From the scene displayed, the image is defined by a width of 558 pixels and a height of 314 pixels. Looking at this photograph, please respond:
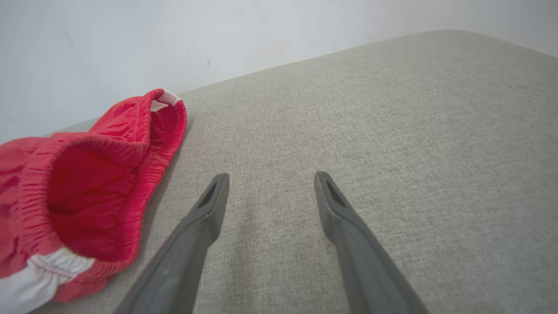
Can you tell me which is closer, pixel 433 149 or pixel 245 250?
pixel 245 250

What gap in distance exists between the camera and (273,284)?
10.9 cm

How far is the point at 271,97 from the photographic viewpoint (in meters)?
0.242

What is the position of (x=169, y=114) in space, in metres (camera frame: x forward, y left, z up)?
(0.221, 0.116, 0.062)

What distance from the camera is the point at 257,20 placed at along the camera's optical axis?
453 mm

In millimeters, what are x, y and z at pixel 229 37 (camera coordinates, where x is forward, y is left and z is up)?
(469, 113, 304)

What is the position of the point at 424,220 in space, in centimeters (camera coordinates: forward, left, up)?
(11.4, -7.8, -2.6)

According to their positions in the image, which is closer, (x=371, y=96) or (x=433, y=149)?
(x=433, y=149)

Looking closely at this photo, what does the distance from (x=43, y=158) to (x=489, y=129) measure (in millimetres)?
272

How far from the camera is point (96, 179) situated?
13.6 centimetres

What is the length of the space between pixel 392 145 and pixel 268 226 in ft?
0.347

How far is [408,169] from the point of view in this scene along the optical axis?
0.451 ft

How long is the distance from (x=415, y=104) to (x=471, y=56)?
0.467 feet

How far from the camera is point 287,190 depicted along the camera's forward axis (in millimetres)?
144

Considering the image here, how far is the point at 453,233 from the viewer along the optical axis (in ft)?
0.352

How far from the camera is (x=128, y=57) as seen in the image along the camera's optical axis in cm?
47.9

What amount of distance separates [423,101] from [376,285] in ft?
0.600

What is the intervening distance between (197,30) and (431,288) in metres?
0.573

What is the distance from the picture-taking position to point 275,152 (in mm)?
172

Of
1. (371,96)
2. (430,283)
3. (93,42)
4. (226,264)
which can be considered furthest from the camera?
(93,42)

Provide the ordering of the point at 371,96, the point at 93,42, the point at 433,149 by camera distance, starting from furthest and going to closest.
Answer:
the point at 93,42, the point at 371,96, the point at 433,149

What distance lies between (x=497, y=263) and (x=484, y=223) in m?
0.021

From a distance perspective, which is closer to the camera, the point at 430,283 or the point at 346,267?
the point at 346,267
